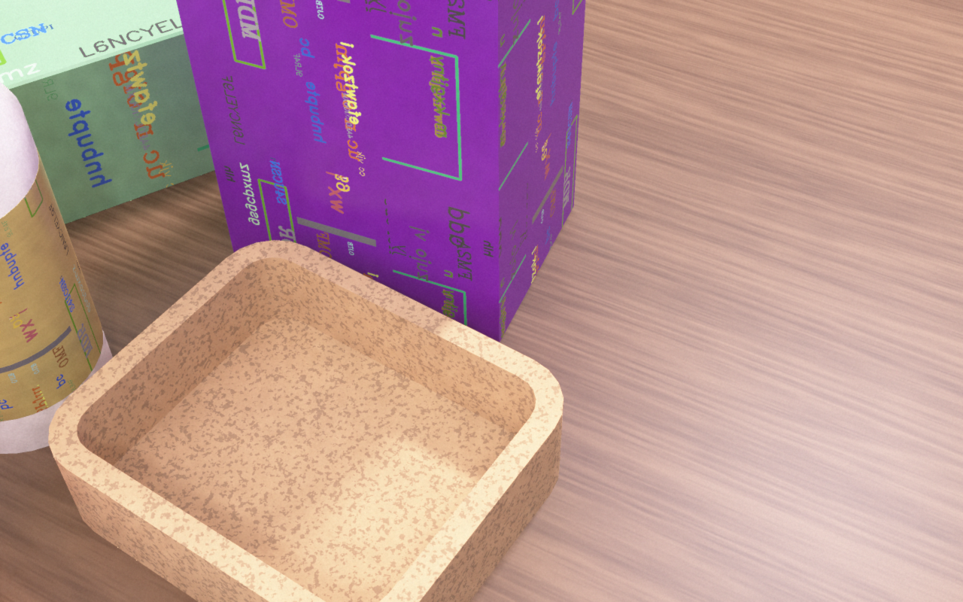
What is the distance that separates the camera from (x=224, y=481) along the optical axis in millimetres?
336

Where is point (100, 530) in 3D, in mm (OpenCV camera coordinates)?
(-102, 61, 325)

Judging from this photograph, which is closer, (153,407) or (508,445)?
(508,445)

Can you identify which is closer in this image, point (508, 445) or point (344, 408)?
point (508, 445)

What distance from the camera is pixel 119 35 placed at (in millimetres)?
385

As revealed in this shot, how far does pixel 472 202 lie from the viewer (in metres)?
0.334

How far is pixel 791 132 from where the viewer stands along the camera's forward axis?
44.0cm

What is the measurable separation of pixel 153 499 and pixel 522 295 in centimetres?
13.4

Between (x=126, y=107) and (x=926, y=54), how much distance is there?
299mm

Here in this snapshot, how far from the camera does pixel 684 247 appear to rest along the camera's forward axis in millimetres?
401

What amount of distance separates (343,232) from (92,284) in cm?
9.0

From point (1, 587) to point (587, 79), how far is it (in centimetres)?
27.1

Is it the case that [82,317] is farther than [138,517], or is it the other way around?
[82,317]

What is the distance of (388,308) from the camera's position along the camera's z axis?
34.4cm

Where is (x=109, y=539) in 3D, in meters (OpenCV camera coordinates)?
(-0.099, 0.064, 0.326)

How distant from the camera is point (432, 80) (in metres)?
0.308

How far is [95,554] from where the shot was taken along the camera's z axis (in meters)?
0.325
